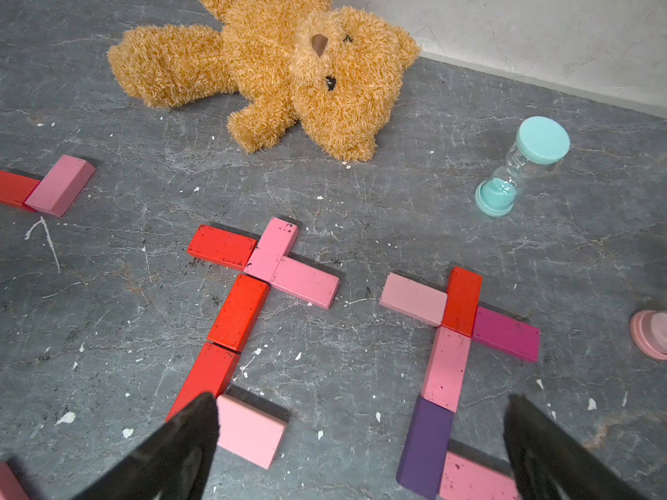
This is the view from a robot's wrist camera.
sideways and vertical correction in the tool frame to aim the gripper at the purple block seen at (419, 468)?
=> right 4.1 cm and down 16.0 cm
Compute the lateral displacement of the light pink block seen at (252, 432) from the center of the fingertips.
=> left 9.0 cm
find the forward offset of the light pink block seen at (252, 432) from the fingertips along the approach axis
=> 7.8 cm
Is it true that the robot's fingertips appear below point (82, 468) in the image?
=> no
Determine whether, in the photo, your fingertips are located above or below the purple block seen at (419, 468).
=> above
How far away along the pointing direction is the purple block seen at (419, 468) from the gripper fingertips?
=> 6.6 cm
